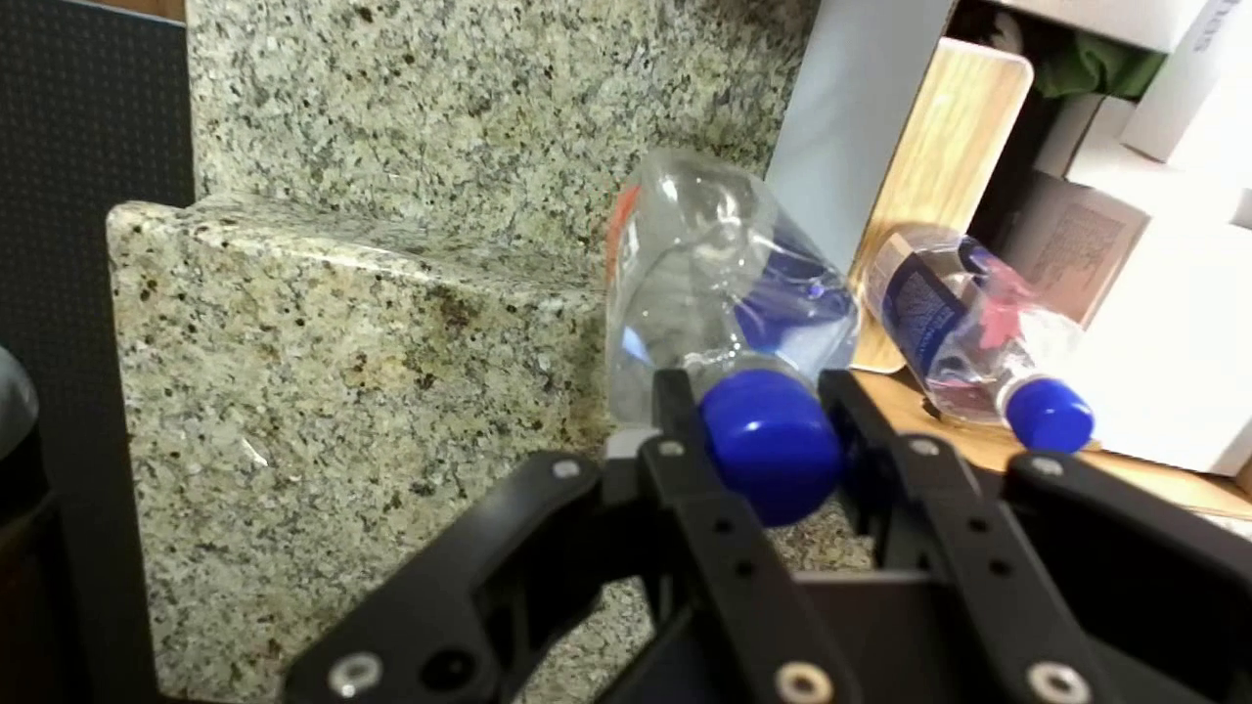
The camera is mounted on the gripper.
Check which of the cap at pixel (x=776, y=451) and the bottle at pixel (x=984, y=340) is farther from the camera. The bottle.
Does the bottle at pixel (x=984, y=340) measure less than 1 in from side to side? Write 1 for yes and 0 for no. 0
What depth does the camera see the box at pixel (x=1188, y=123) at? 37.1 cm.
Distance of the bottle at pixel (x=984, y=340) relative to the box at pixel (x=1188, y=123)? 17.5 cm.
